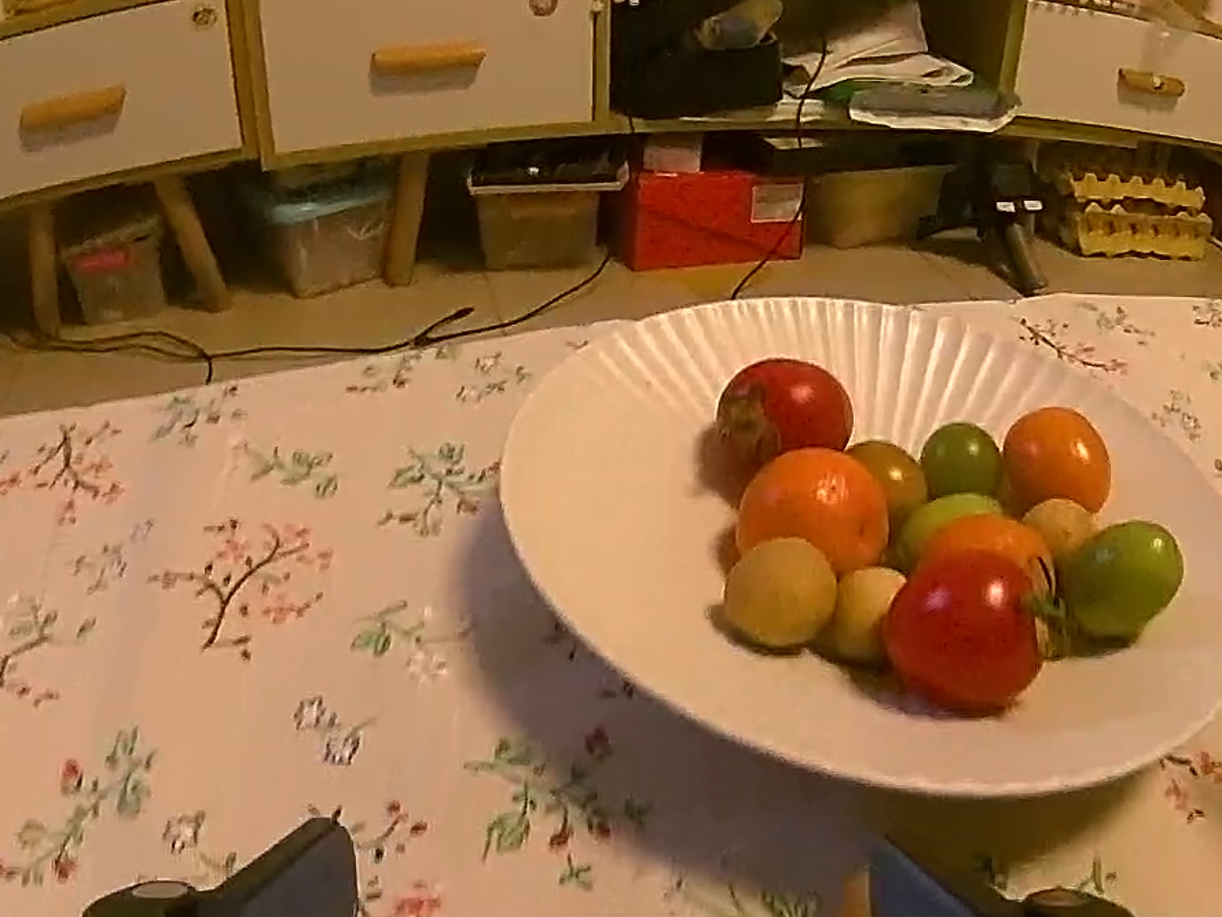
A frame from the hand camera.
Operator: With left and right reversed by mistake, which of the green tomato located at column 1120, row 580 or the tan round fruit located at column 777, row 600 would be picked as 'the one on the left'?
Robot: the green tomato
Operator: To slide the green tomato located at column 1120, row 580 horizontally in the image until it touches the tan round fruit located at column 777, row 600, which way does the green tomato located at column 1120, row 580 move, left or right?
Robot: left
